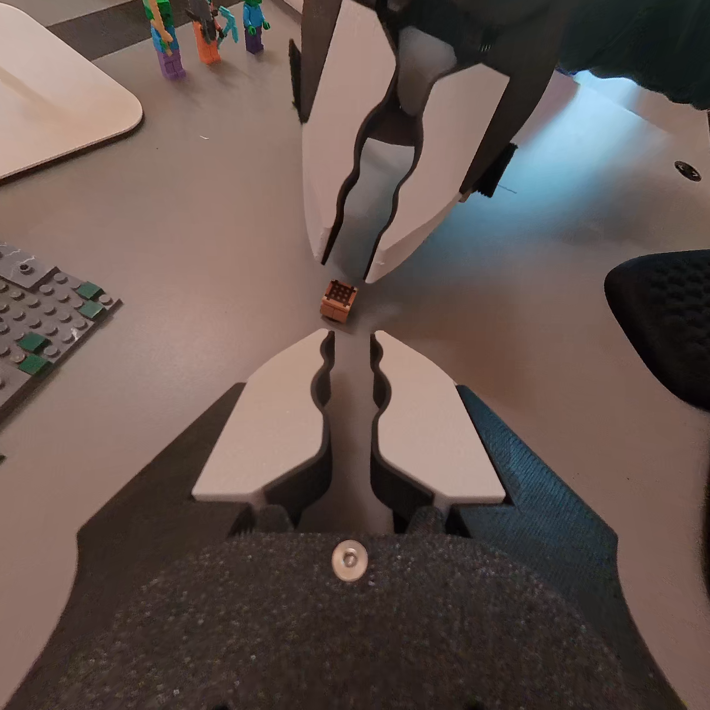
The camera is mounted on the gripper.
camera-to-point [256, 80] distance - 10.0 inches.
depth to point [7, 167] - 6.5 inches.
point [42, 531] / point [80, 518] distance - 0.5 inches.
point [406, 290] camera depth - 7.8 inches.
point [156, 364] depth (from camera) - 5.8 inches.
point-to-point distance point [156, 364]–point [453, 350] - 6.4 inches.
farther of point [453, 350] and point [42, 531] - Point [453, 350].
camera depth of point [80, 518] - 4.6 inches.
